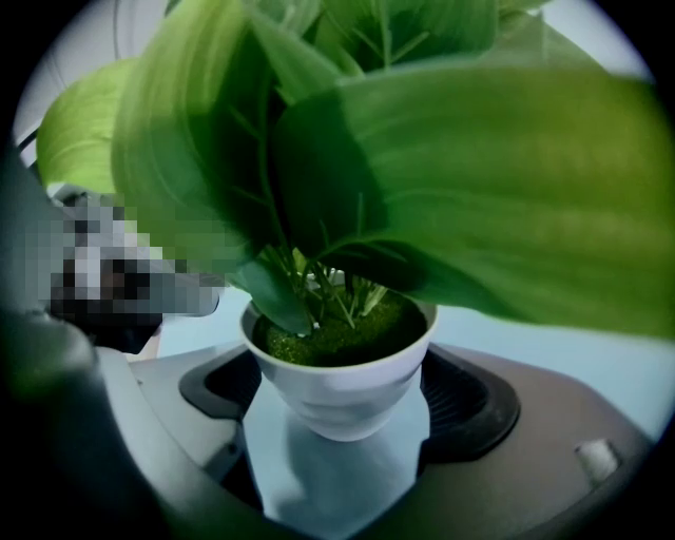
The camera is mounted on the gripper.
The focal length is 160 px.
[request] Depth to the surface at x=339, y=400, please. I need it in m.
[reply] Looks like 0.063 m.
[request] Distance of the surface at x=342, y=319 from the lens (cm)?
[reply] That's 10.1 cm.
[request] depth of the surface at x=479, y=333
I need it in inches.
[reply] It's 5.9 in away.
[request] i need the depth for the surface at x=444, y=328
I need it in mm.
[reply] Roughly 177 mm.
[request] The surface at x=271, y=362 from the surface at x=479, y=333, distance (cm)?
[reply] 22.6 cm or so.
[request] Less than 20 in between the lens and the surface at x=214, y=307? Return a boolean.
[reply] True
